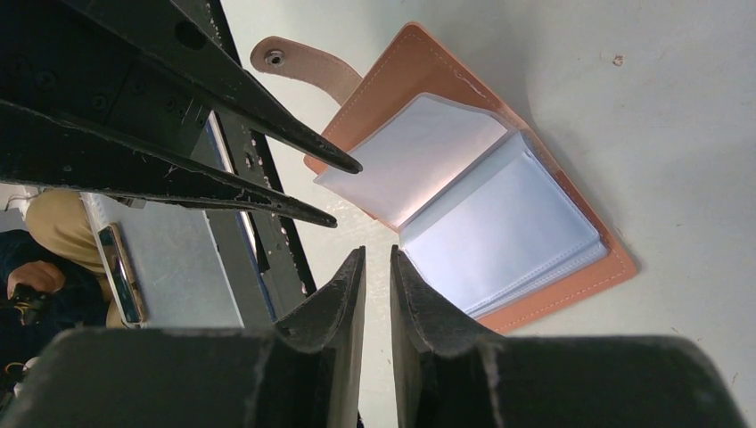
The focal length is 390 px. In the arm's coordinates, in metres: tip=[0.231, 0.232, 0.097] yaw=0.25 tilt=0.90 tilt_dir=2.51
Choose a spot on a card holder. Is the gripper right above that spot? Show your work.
Card holder: pixel (415, 69)
Spot straight below the gripper: (463, 219)
Gap right in the picture: about -0.014 m
Gap up in the picture: about 0.075 m
Picture right, in the arm's axes = (cos(yaw), sin(yaw)) = (cos(0.25), sin(0.25)) = (0.969, 0.247)
Picture up, in the arm's axes = (-sin(yaw), cos(yaw)) = (-0.247, 0.969)
Move = gap right * picture right + gap up * picture up = -0.014 * (0.969, 0.247) + 0.075 * (-0.247, 0.969) = (-0.032, 0.069) m
New position = tip + move = (0.231, 0.232) + (-0.032, 0.069) = (0.199, 0.301) m
Distance to move = sqrt((-0.032)^2 + 0.069^2) = 0.076 m
Lined up (within 0.02 m)? 0.076 >= 0.02, so no
